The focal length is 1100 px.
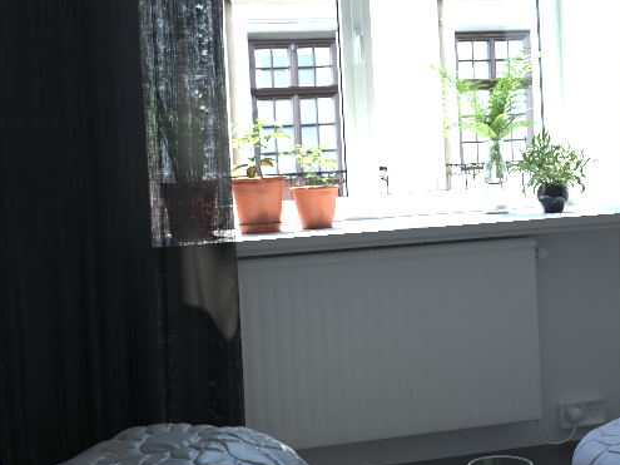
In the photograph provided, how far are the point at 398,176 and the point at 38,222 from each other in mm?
1380

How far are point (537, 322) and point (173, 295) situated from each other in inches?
47.3

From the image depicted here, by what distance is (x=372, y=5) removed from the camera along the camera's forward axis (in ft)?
12.6

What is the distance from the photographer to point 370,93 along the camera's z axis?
12.6 ft

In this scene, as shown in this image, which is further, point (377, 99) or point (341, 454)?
point (377, 99)

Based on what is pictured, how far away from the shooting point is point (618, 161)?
12.0 feet

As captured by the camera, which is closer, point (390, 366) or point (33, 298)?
point (33, 298)

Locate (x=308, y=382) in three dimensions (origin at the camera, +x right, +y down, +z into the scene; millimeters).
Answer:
(-2, 459, 3403)

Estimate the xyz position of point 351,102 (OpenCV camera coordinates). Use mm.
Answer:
(145, -456, 3837)

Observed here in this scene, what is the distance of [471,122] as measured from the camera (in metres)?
3.77

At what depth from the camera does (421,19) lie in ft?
12.8

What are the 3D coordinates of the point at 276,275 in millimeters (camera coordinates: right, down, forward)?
(-101, 128, 3355)

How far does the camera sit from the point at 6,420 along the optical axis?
9.87 ft

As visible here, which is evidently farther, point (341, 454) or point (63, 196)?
point (341, 454)

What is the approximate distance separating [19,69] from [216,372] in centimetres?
100

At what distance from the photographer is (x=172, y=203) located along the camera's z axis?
123 inches

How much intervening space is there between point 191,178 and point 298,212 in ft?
1.78

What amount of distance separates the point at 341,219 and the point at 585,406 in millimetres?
1044

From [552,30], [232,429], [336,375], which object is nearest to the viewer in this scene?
[232,429]

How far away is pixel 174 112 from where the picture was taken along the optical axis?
10.2 feet

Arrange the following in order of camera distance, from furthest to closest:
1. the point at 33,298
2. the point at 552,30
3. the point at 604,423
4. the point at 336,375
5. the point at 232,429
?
the point at 552,30
the point at 604,423
the point at 336,375
the point at 33,298
the point at 232,429

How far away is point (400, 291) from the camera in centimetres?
345

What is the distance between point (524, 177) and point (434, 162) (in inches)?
13.9
